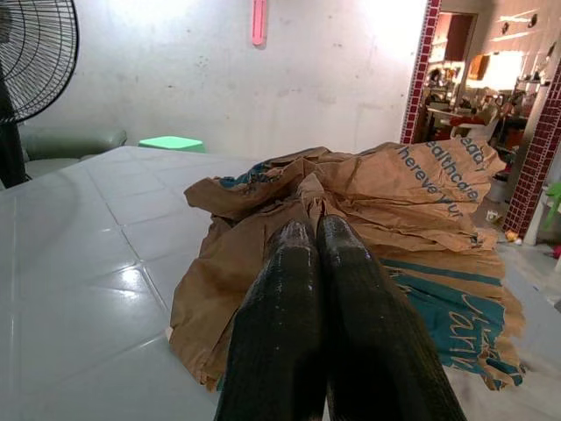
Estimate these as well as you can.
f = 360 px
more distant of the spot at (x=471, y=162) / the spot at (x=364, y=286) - The spot at (x=471, y=162)
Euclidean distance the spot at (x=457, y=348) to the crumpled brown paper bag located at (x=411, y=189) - 54 mm
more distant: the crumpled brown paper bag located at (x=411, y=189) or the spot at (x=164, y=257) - The spot at (x=164, y=257)
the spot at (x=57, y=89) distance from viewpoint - 759 mm
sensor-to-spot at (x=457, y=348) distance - 110 mm
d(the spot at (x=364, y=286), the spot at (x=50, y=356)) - 273 mm
